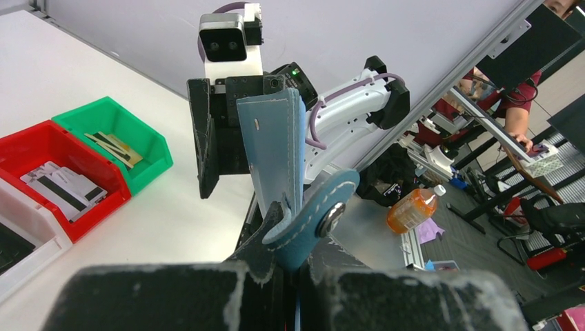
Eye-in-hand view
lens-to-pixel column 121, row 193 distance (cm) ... 52.4
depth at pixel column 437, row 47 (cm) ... 75.0
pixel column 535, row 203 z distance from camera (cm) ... 362.7
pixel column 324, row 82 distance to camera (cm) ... 83.9
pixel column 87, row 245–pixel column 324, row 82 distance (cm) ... 66.2
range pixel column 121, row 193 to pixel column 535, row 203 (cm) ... 450.5
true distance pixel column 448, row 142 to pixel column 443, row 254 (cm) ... 164.7
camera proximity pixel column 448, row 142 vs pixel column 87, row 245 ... pixel column 87, row 245
